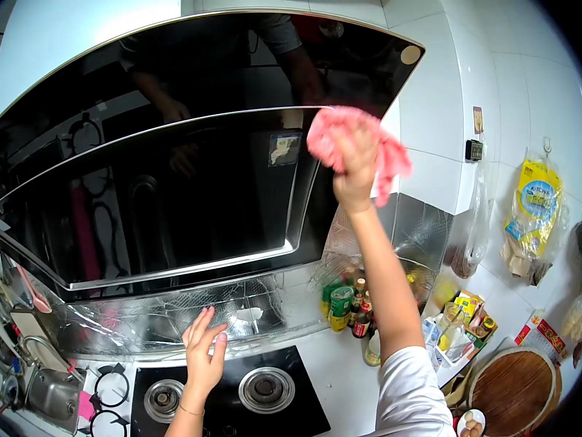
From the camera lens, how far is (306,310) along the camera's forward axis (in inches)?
33.70

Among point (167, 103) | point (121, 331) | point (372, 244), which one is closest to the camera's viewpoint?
point (372, 244)

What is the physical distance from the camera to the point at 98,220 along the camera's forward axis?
2.772ft

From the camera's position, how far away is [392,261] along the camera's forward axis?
1.091 feet

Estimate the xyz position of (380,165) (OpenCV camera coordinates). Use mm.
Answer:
(138, -82, 319)

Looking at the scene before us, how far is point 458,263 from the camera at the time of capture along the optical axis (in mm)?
589

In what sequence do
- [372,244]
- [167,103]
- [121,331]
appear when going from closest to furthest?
1. [372,244]
2. [167,103]
3. [121,331]

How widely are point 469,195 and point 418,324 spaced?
1.643 ft

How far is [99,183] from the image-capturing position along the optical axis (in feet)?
2.70

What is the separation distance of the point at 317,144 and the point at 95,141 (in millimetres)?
1094

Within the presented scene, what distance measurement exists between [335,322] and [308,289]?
0.643 ft

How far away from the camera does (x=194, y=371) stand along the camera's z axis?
288 millimetres

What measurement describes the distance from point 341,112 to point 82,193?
4.148 ft

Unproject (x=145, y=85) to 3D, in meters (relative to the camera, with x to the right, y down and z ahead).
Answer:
(-0.412, -0.398, 0.467)

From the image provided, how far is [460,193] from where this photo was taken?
51.9 centimetres

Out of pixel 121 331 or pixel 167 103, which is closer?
pixel 167 103

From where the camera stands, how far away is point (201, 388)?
0.28 meters

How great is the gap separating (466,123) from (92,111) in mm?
1475

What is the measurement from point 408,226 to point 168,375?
1126 mm

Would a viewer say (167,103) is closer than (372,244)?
No

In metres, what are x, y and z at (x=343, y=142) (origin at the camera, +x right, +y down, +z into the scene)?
(0.069, -0.097, 0.270)

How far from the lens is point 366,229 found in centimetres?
34.4
